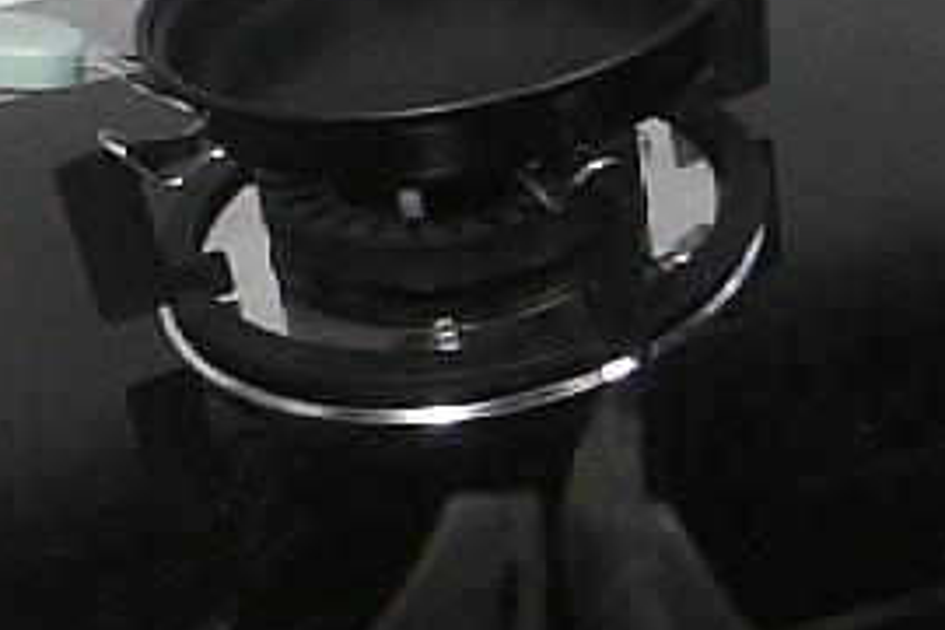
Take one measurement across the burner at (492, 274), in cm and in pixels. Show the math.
Real size ≈ 16.7 cm
Endpoints: (161, 311), (763, 244)
Size in pixels = √((763 - 161)² + (311 - 244)²) = 606 px
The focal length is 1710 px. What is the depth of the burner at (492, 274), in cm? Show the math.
Distance = focal length · real size / size in pixels = 1710 · 16.7 / 606 = 47.1 cm
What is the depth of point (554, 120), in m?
0.399
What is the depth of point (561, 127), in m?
0.401
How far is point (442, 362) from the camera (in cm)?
43.4
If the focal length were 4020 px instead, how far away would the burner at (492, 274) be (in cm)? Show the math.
Distance = focal length · real size / size in pixels = 4020 · 16.7 / 606 = 110.8 cm
